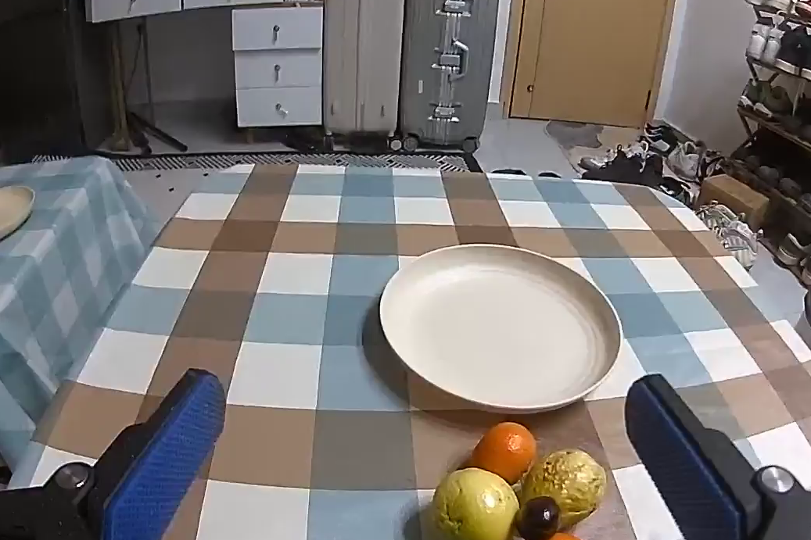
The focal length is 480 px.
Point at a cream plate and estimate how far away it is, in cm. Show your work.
Location: (504, 329)
Edges: (383, 293), (614, 360)
Span in the image = √((614 − 383)² + (360 − 293)²) = 241 px
True span ≈ 19.8 cm
Distance from the camera = focal length × true span ÷ span in the image = 480 × 19.8 ÷ 241 = 39.4 cm
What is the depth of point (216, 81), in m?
2.114
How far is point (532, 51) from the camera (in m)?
2.319
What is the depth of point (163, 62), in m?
1.994
